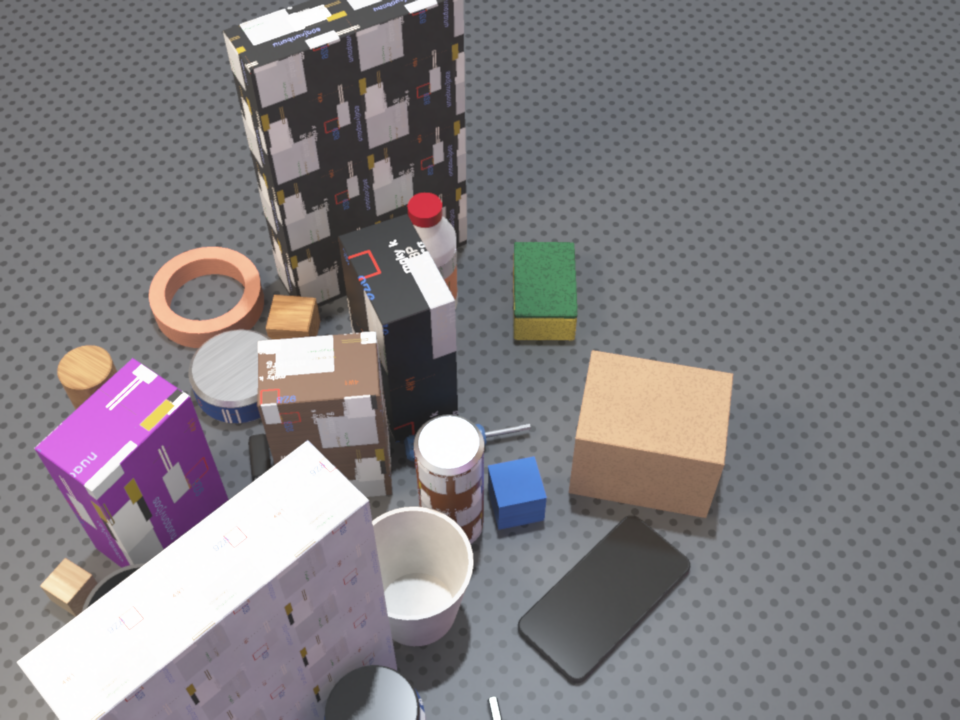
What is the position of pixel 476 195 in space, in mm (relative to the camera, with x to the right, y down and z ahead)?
(-4, -171, 1195)

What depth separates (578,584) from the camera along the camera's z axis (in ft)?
3.071

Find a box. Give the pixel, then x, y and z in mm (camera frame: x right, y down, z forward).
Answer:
(651, 433), at (137, 59, 921)

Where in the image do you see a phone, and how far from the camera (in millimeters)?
(603,598), 929 millimeters

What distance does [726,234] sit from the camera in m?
1.164

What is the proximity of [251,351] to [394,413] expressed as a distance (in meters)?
0.153

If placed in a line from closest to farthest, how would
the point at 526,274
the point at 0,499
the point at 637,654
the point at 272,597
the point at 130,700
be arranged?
the point at 130,700 → the point at 272,597 → the point at 637,654 → the point at 0,499 → the point at 526,274

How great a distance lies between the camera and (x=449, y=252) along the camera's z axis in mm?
1030

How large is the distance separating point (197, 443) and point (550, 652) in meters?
0.321

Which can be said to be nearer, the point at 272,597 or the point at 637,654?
the point at 272,597

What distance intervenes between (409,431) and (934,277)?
1.776 ft

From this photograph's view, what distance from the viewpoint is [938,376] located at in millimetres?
1064

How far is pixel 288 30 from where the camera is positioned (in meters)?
0.884

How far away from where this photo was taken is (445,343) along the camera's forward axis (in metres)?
0.934

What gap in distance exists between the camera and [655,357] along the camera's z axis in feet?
3.531

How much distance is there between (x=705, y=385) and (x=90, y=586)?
0.525 metres

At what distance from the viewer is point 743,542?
967mm

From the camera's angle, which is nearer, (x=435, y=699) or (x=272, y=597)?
(x=272, y=597)

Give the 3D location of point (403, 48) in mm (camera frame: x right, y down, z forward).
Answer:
(-61, -249, 920)
